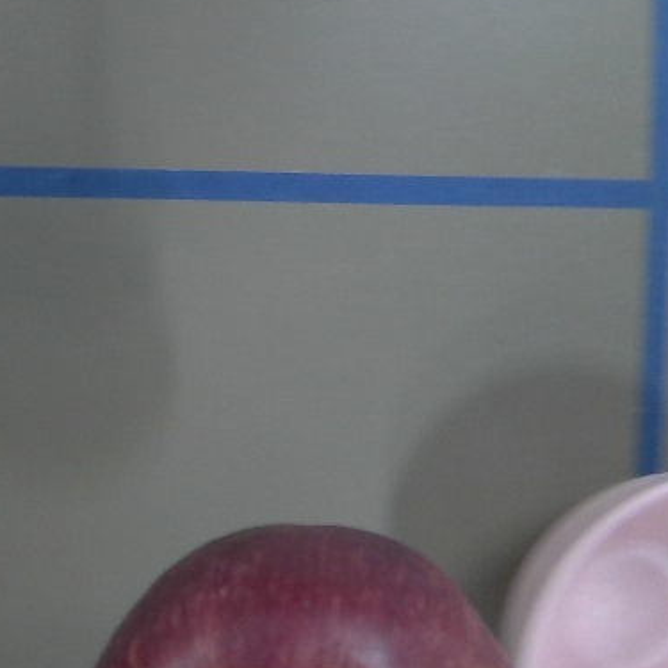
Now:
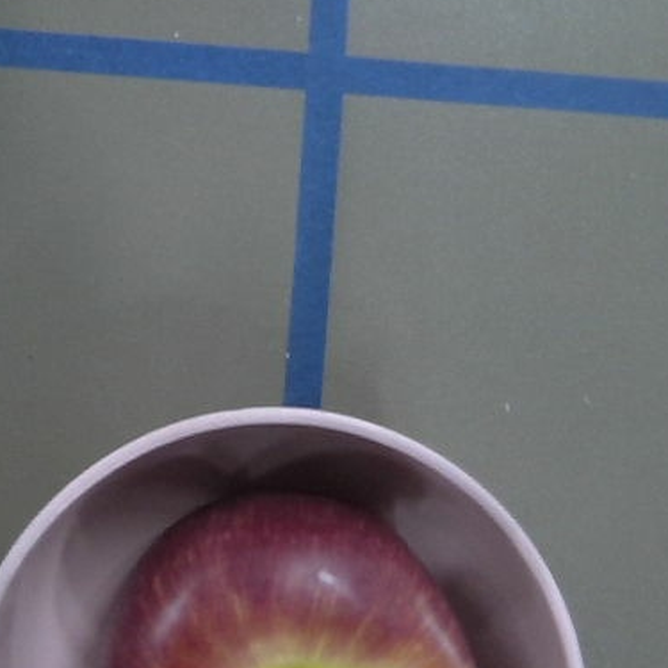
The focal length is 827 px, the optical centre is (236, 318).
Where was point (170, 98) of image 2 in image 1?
[362, 210]
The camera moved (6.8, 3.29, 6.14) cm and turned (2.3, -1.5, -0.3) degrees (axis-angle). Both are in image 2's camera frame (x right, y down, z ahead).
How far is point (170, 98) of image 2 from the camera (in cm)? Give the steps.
Same point in image 1: (362, 210)
Lens distortion: small
With the camera's turn undone = (362, 210) rotated by (-2.3, 1.5, 0.3) degrees = (384, 244)
Parallax in x = 384 − 170 = 214 px
Pixels from centre = 384 − 236 = 148 px
Depth = (focal length × move right − pixels from centre × move ahead) ÷ parallax = (827 × 6.8 − 148 × 6.14) ÷ 214 = (5623.6 − 908.72) ÷ 214 = 4714.88 ÷ 214 = 22.0 cm
